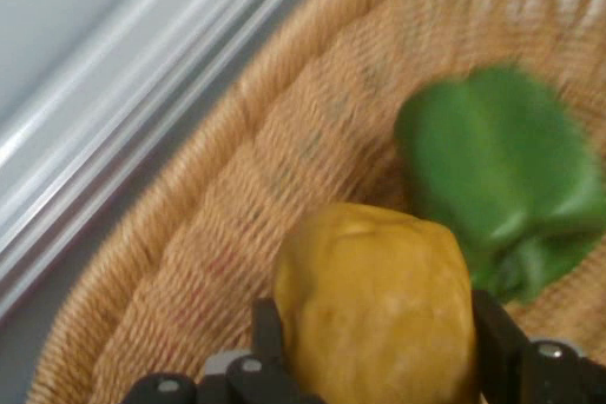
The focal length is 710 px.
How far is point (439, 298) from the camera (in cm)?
16.2
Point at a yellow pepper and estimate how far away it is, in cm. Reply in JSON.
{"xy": [373, 284], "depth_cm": 16.2}
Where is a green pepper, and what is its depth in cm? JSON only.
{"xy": [504, 170], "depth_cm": 24.9}
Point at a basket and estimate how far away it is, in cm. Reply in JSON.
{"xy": [435, 5], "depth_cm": 32.2}
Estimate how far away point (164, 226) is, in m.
0.28
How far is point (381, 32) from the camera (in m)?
0.32
